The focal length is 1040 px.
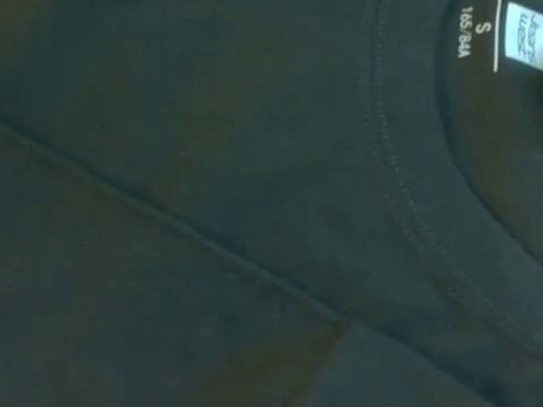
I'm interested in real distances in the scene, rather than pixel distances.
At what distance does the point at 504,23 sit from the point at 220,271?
0.333ft

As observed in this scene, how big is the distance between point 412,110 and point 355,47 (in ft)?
0.078

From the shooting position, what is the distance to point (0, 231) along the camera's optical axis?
0.273m

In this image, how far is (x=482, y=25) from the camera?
279mm

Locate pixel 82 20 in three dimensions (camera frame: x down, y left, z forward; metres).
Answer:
(-0.050, 0.052, 0.285)

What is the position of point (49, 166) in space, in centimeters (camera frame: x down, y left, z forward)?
(-1.0, 5.8, 27.5)

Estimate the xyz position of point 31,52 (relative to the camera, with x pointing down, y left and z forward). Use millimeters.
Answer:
(-41, 65, 283)

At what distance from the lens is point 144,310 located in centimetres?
26.5

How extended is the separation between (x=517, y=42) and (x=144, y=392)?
0.134 m

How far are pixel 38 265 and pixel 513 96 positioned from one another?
0.132 meters

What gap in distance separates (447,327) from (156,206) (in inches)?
3.18

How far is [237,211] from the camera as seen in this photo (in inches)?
10.67

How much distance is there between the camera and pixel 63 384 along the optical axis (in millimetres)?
262

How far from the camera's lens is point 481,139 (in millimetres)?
271

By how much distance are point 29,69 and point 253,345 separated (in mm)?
97

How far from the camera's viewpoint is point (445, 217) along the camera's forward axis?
26.6 centimetres

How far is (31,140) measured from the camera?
10.86 inches

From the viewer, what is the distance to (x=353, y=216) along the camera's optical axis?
0.268 metres
